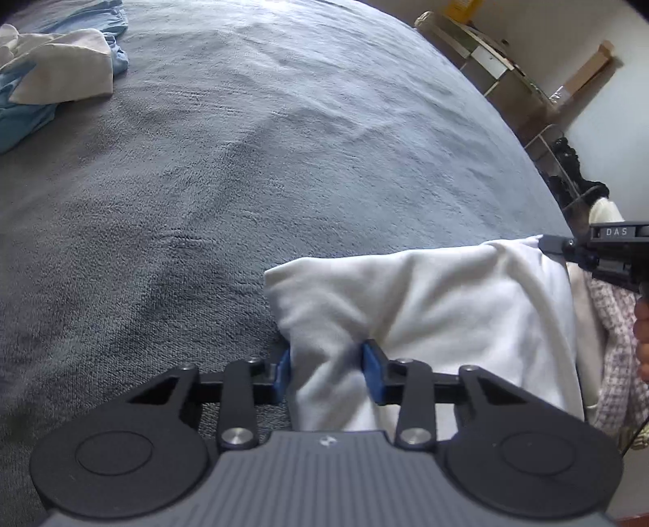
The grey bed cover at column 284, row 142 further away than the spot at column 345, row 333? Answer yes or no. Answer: Yes
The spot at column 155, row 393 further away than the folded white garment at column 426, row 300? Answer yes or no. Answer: No
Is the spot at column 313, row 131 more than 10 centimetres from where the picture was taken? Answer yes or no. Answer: Yes
